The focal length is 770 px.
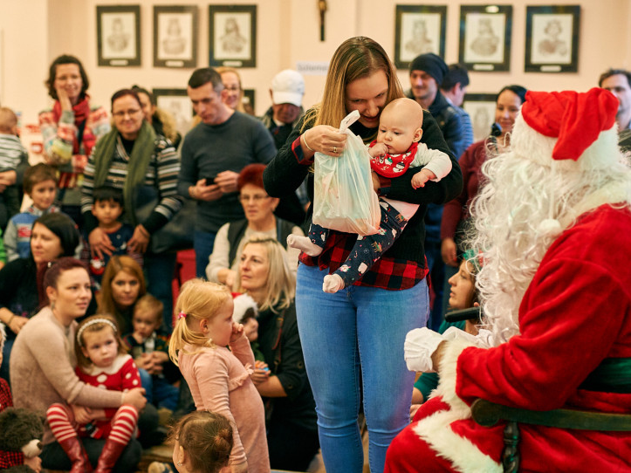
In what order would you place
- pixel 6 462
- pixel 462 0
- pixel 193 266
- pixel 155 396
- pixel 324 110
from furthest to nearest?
pixel 462 0, pixel 193 266, pixel 155 396, pixel 6 462, pixel 324 110

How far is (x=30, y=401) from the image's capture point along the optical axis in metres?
3.35

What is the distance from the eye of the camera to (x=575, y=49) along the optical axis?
6.73 m

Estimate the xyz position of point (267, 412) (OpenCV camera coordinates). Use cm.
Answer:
(-21, 76, 332)

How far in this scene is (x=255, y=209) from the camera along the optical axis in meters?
3.81

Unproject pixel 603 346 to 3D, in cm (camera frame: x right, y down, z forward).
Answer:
(59, 22, 159)

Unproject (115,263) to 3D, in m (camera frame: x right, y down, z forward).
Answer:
(-1.07, 0.15, 4.14)

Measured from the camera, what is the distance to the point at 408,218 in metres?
2.19

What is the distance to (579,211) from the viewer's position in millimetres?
1691

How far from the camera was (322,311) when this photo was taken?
2211 mm

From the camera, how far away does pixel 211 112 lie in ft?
13.7

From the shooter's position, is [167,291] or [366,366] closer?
[366,366]

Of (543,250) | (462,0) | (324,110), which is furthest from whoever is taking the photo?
(462,0)

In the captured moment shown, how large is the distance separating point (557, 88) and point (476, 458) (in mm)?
5646

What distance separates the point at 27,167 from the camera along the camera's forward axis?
484 cm

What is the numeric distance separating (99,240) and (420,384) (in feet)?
7.32

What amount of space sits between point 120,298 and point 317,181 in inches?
88.8

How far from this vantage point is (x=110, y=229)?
4397mm

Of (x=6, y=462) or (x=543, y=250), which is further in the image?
(x=6, y=462)

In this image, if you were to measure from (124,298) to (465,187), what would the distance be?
1886mm

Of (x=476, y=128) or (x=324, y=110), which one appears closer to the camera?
(x=324, y=110)

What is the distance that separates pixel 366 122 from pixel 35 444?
1.81m

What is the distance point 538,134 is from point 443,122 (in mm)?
2669
